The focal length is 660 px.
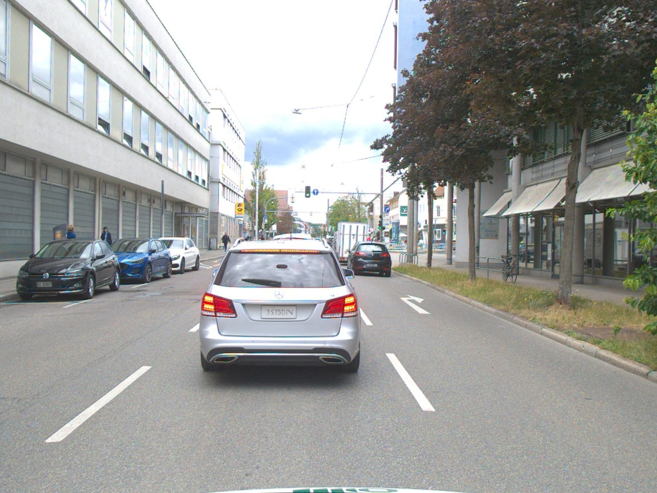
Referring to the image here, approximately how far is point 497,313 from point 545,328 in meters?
2.97

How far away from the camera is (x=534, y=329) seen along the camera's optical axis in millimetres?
12268

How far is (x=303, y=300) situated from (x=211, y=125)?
197 ft

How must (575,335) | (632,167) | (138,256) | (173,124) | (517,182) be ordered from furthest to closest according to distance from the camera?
(173,124), (517,182), (138,256), (575,335), (632,167)

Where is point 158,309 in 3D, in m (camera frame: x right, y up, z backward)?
(-3.66, -1.30, -14.20)

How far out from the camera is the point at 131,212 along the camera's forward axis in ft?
118

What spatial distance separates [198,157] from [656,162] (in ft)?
158

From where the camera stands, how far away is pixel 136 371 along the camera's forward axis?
767 cm

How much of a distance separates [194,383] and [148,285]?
15332 millimetres

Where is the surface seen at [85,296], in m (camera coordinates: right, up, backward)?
(-6.00, -1.18, -16.20)

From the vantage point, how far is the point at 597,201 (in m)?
21.8

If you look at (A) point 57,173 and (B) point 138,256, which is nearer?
(B) point 138,256

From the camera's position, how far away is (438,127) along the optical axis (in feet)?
80.2

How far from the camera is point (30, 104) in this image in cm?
2052

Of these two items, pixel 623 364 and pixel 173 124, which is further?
pixel 173 124

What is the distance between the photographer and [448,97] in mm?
23211

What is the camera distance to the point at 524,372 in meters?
8.26

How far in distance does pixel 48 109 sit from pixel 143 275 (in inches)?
246

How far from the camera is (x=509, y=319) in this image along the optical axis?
13.9 m

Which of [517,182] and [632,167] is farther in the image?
[517,182]

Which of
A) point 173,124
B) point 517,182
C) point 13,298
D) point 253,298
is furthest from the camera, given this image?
point 173,124

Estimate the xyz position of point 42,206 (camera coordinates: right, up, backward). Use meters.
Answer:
(-10.41, 1.38, -23.82)

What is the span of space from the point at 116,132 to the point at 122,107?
1551 mm
